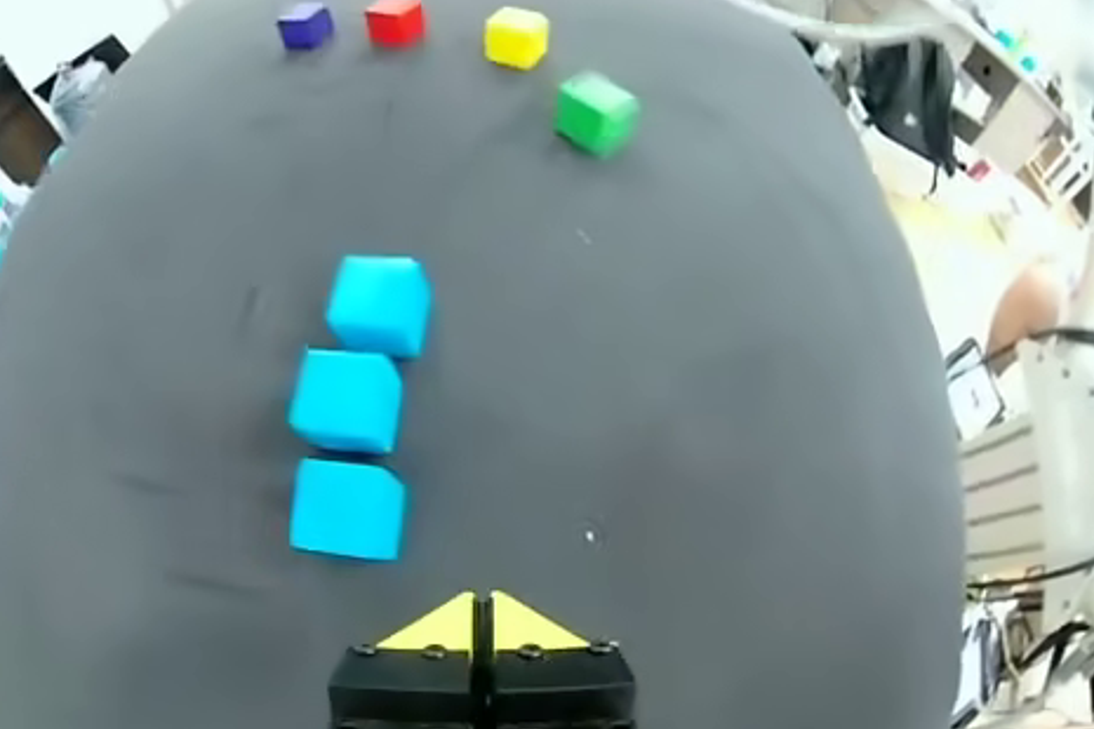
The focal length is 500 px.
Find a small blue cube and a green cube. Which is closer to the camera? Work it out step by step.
Small blue cube: at (347, 504), depth ≈ 15.6 cm
Green cube: at (596, 111), depth ≈ 21.3 cm
Comparison: 15.6 < 21.3
Closer to the camera: small blue cube
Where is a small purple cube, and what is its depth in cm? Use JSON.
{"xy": [304, 24], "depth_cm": 26.6}
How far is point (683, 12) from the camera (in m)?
0.306
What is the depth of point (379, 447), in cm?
17.6
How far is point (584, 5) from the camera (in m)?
0.302
